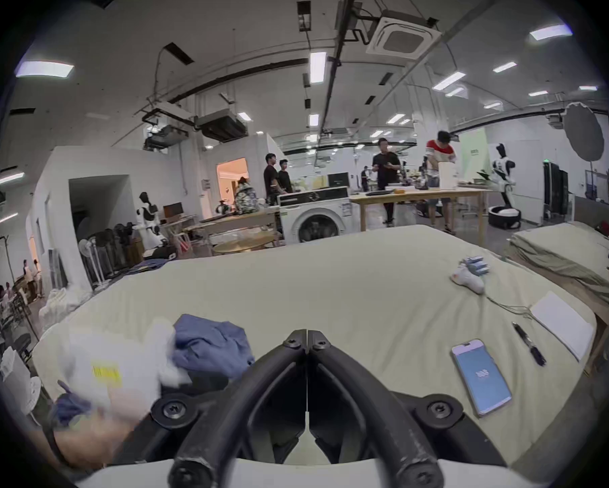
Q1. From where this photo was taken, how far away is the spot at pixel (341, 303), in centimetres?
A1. 48.6 cm

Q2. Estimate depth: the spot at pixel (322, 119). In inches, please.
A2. 264.7 in

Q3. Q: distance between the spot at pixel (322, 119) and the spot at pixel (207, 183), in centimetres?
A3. 510.2 cm

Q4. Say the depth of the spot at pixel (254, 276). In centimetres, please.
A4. 74.5 cm

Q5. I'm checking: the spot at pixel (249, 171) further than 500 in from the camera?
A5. no

